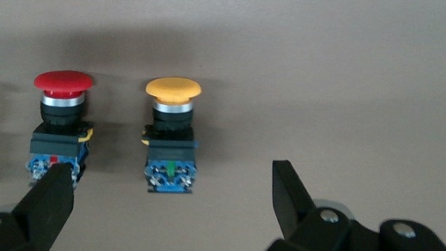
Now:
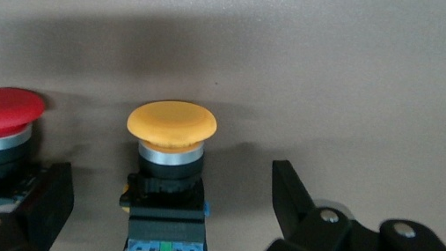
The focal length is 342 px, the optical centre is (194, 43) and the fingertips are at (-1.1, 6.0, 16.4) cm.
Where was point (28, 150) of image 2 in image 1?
[82, 109]
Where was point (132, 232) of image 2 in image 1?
[150, 155]
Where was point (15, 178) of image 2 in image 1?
[75, 126]
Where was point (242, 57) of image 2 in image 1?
[217, 49]
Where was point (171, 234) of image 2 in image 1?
[174, 156]
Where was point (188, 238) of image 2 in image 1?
[184, 158]
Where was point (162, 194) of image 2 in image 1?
[168, 131]
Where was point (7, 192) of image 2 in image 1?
[72, 132]
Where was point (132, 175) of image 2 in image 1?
[148, 126]
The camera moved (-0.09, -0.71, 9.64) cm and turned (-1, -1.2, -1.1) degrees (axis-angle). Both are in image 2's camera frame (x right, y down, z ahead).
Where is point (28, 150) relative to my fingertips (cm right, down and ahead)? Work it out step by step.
Same point in image 1: (82, 109)
Lens distortion: small
Corrected for the turn = (82, 109) rotated by (1, 1.2, 1.1) degrees = (89, 100)
Parallax in x = 89 - 28 = 61 px
Pixels from centre = 89 - 194 = -105 px
Depth = (focal length * move right - pixels from centre * move ahead) / parallax = (342 * (-0.09) - (-105) * 9.64) / 61 = (-30.78 - (-1012.2)) / 61 = 981.42 / 61 = 16.1 cm
Right of the camera = (x - centre x) * depth / focal length = (28 - 194) * 16.1 / 342 = -7.8 cm
Down from the camera = (y - centre y) * depth / focal length = (150 - 43) * 16.1 / 342 = 5.0 cm
From the fingertips = (right, down, depth) - fingertips = (-7.8, 5.0, 16.1) - (-1.1, 6.0, 16.4) = (-6.7, -1.0, -0.3) cm
Between the fingers? no
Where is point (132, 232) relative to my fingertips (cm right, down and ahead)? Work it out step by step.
Same point in image 1: (150, 155)
Lens distortion: small
Corrected for the turn = (150, 155) rotated by (1, 1.2, 1.1) degrees = (155, 147)
Parallax in y = 147 - 232 = -85 px
Pixels from centre = 147 - 43 = 104 px
Depth = (focal length * move down - pixels from centre * move ahead) / parallax = (342 * (-0.71) - 104 * 9.64) / (-85) = (-242.82 - 1002.56) / (-85) = -1245.38 / (-85) = 14.7 cm
Right of the camera = (x - centre x) * depth / focal length = (132 - 194) * 14.7 / 342 = -2.7 cm
Down from the camera = (y - centre y) * depth / focal length = (232 - 43) * 14.7 / 342 = 8.1 cm
From the fingertips = (right, down, depth) - fingertips = (-2.7, 8.1, 14.7) - (-1.1, 6.0, 16.4) = (-1.6, 2.1, -1.7) cm
Between the fingers? no
